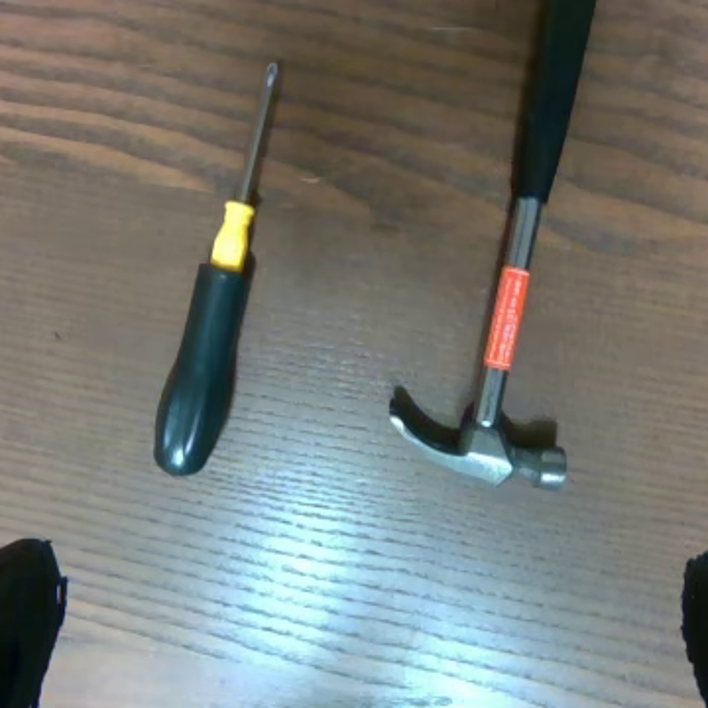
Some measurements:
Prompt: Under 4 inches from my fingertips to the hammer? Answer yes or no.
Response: no

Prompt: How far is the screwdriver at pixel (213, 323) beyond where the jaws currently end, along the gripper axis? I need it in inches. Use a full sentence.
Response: The forward offset of the screwdriver from the gripper's fingertips along the approach axis is 5 inches.

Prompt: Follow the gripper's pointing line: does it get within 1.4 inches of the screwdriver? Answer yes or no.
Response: no

